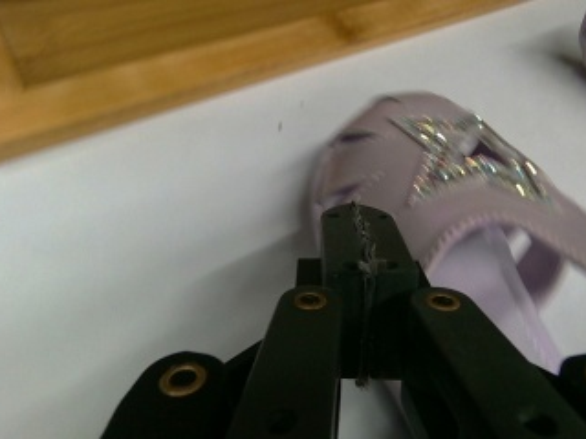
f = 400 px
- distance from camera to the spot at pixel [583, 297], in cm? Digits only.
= 13.6
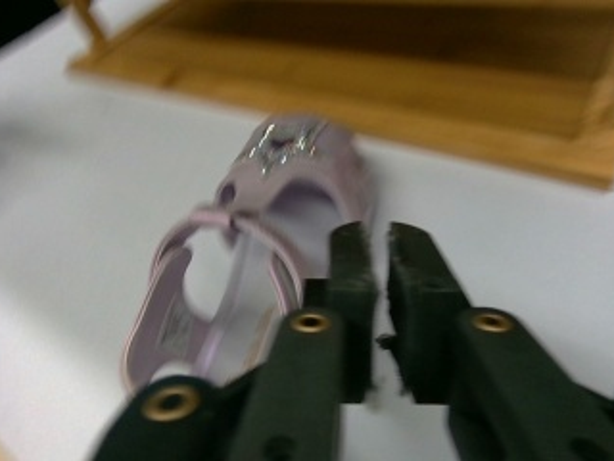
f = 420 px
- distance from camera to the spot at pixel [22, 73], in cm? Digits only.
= 45.7
